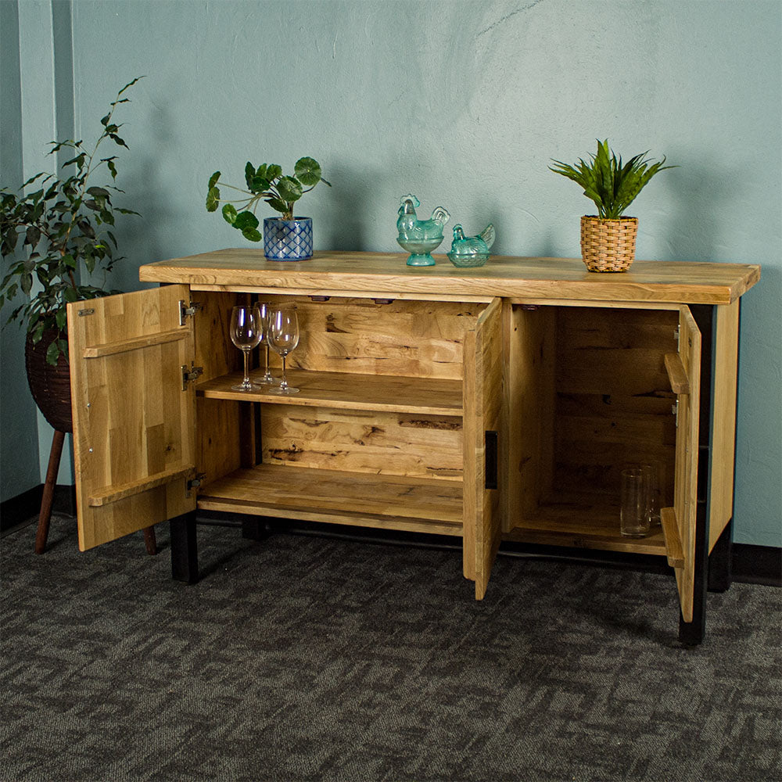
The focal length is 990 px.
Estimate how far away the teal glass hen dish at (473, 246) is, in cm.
277.3
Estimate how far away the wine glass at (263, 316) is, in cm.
289.6
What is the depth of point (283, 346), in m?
2.902
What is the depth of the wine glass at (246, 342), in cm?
288.1
